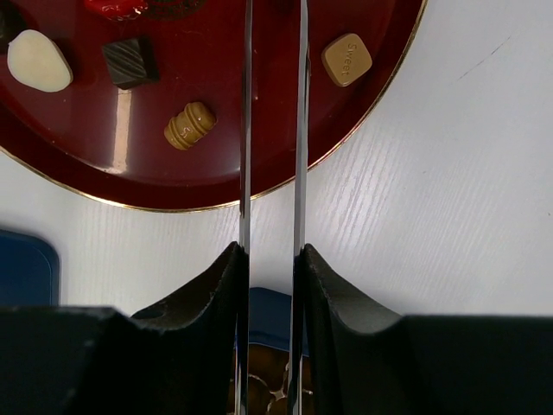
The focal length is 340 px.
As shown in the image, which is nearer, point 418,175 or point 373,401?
point 373,401

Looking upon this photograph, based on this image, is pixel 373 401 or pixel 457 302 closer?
pixel 373 401

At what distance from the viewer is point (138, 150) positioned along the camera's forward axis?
22.9 cm

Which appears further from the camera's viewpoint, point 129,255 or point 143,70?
point 129,255

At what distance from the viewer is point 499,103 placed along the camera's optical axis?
22.1 cm

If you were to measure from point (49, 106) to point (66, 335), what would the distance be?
24.0 cm

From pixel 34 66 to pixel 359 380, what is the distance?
235mm

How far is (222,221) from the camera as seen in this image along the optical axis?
251mm

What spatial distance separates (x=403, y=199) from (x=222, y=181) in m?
0.13

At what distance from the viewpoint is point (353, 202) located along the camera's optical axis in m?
0.25

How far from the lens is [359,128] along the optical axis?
22.7cm

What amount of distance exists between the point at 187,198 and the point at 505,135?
220 mm

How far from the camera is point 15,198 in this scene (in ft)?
0.80

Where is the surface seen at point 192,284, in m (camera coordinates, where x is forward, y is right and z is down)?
(0.097, -0.025, 0.022)

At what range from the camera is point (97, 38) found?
206 millimetres

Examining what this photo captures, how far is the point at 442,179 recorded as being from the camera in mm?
240

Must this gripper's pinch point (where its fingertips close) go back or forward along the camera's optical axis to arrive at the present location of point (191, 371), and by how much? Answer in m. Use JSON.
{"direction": "back", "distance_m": 0.094}

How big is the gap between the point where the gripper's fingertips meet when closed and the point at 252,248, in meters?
0.11

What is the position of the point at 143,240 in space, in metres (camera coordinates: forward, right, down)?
(0.257, -0.103, 0.026)

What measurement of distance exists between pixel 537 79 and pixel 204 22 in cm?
21.5

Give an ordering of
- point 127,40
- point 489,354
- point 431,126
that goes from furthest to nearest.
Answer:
point 431,126, point 127,40, point 489,354

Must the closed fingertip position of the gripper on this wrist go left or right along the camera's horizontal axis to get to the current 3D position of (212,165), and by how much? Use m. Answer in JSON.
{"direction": "left", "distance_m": 0.042}

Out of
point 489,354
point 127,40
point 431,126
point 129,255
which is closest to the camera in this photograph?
point 489,354

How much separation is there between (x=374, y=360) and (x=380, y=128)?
0.20 metres

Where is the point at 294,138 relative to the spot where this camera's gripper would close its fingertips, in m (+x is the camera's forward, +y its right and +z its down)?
(0.075, 0.014, -0.063)

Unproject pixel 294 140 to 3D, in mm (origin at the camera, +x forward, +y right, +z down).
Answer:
(225, 11, -44)

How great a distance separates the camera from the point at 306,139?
0.22 metres
